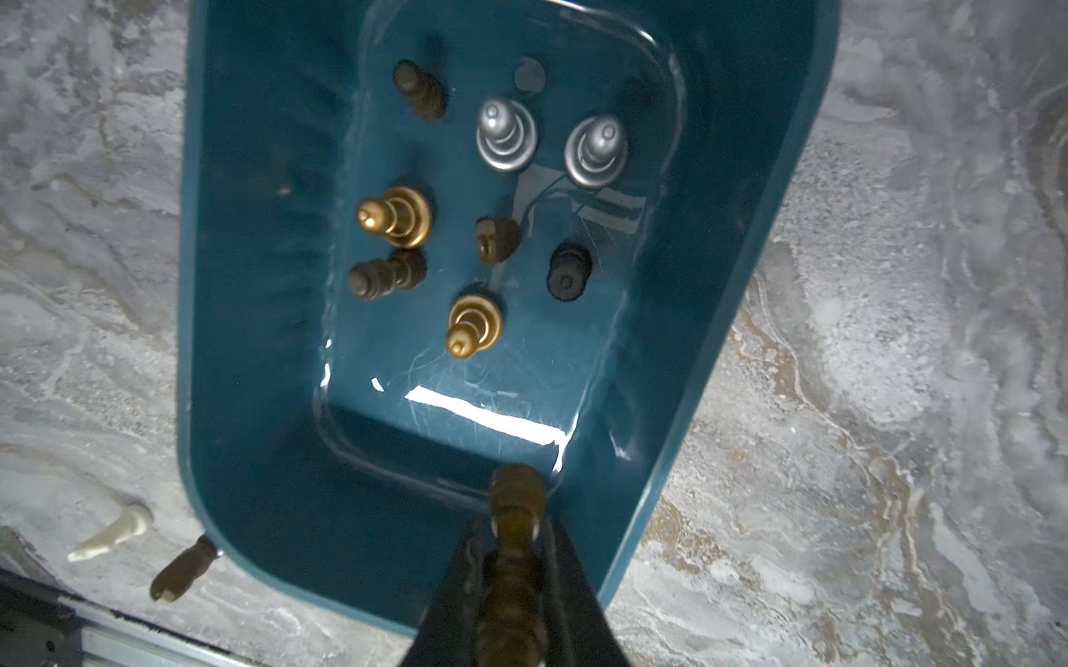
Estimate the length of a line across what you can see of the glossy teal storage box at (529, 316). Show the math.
Actual span ~ 17.2 cm
Edge pixels: (179, 316), (732, 316)
Apparent span = 732 - 179 = 553 px
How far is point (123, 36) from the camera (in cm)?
16.5
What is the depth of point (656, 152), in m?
0.154
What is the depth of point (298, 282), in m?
0.162
